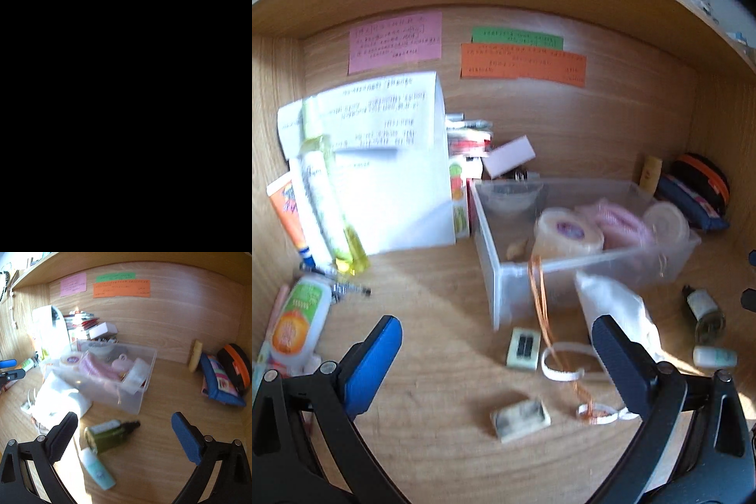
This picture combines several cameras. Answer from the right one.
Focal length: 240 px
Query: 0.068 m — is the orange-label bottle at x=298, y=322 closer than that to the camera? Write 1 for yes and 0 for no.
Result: 0
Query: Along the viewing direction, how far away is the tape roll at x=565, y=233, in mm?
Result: 205 mm.
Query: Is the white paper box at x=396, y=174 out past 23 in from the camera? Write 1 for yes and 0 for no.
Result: 0
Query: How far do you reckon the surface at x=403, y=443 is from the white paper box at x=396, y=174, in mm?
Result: 263 mm.
